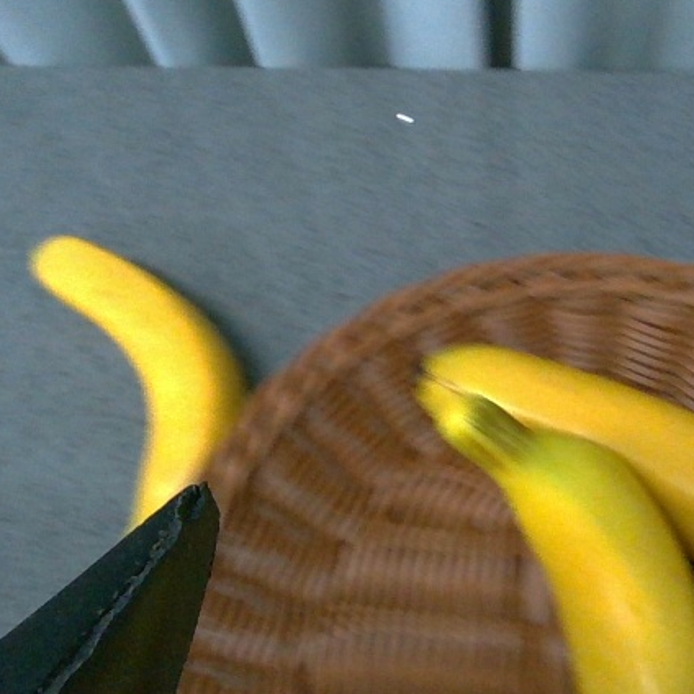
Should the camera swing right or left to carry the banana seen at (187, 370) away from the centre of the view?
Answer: right
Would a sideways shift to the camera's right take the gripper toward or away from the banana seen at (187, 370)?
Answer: away from
